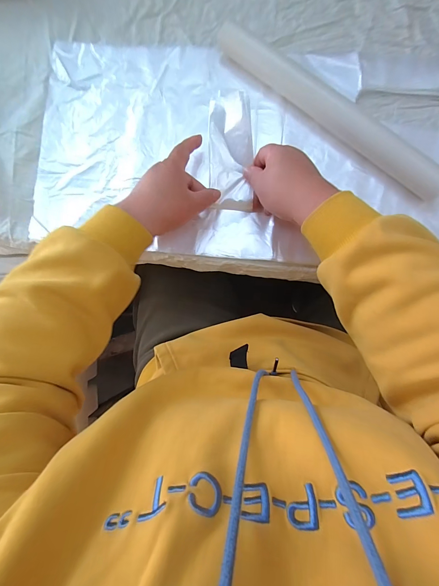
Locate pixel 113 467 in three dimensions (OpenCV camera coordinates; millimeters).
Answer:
(-72, 119, 194)

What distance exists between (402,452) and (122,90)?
20.56 inches

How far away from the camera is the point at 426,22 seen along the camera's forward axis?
399mm

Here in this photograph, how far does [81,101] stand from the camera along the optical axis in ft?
1.352

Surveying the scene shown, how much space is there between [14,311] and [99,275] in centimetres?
7.4

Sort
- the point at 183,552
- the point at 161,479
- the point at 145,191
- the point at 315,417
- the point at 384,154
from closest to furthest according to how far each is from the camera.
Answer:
1. the point at 183,552
2. the point at 161,479
3. the point at 315,417
4. the point at 145,191
5. the point at 384,154

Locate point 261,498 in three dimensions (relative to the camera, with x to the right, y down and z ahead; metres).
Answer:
(0.026, 0.127, 0.176)

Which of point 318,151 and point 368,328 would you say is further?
point 318,151

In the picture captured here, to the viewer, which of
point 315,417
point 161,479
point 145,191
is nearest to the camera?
point 161,479

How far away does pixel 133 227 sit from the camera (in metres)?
0.297

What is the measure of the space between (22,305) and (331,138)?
418 mm

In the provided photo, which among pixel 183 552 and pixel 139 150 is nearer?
pixel 183 552

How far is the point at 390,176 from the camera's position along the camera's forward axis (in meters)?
0.379

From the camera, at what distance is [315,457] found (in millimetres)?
197

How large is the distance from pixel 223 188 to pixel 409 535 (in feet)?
1.206

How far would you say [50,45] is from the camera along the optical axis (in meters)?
0.423

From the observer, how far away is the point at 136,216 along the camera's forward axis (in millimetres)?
296

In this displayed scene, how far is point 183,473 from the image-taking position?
0.595ft

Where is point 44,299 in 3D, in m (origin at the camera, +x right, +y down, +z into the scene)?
(-0.153, 0.006, 0.249)

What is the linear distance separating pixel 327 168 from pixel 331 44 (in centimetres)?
18.3

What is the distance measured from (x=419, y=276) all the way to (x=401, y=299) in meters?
0.022

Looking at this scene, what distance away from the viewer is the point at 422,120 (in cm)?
38.9
